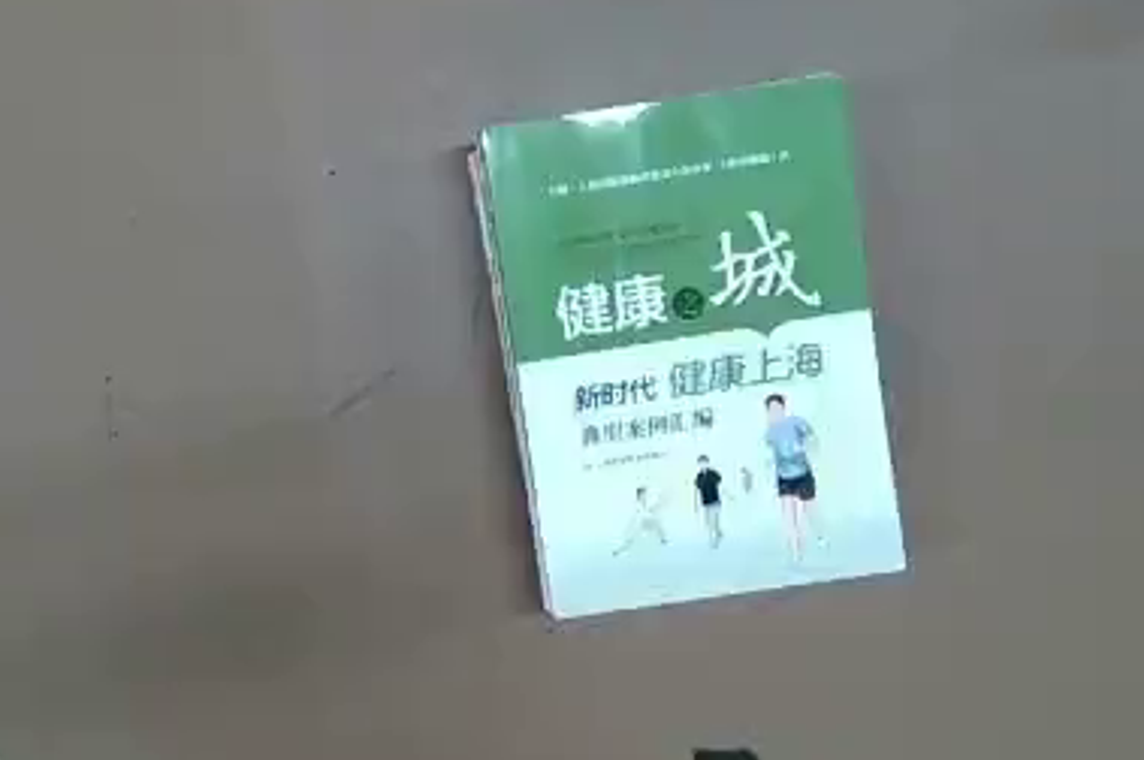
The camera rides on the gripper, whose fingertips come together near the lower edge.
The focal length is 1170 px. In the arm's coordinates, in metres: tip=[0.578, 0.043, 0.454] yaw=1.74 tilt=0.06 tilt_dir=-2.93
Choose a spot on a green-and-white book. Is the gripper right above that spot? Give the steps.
Green-and-white book: at (692, 345)
Going straight down, the gripper lands at: (413, 408)
Error right in the picture ≈ 0.134 m
Error up in the picture ≈ 0.033 m
Picture right, in the arm's axes = (cos(yaw), sin(yaw)) = (cos(1.74), sin(1.74)) = (-0.168, 0.986)
Picture up, in the arm's axes = (-sin(yaw), cos(yaw)) = (-0.986, -0.168)
Move = error right × picture right + error up × picture up = 0.134 × (-0.168, 0.986) + 0.033 × (-0.986, -0.168) = (-0.055, 0.127) m
New position = tip + move = (0.578, 0.043) + (-0.055, 0.127) = (0.523, 0.170) m
Length of the move = √((-0.055)² + 0.127²) = 0.138 m
Lined up (within 0.02 m)? 0.138 ≥ 0.02, so no
